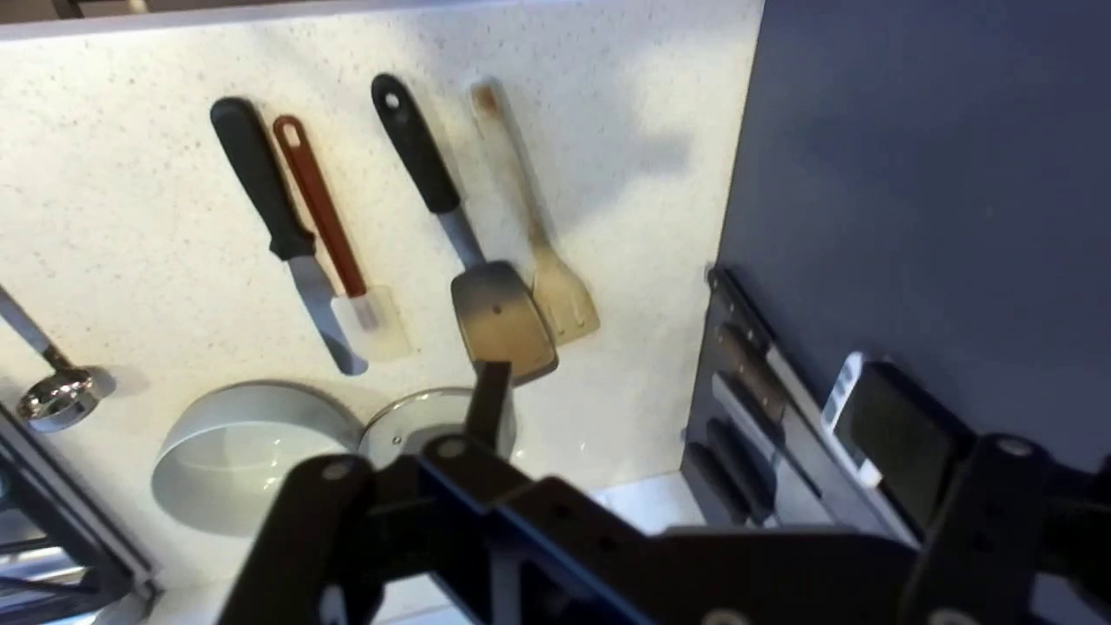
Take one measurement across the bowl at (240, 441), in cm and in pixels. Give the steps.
Actual size ~ 17.7 cm
Edge pixels: (169, 514), (312, 392)
Apparent size = sqrt((312 - 169)**2 + (514 - 392)**2) = 188 px
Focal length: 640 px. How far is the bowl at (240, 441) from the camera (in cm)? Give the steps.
Depth = focal length * actual size / apparent size = 640 * 17.7 / 188 = 60.3 cm
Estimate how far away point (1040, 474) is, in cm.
10.9
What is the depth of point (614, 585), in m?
0.077
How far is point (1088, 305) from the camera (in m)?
0.269
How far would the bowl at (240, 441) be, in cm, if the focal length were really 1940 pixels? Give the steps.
Depth = focal length * actual size / apparent size = 1940 * 17.7 / 188 = 182.6 cm
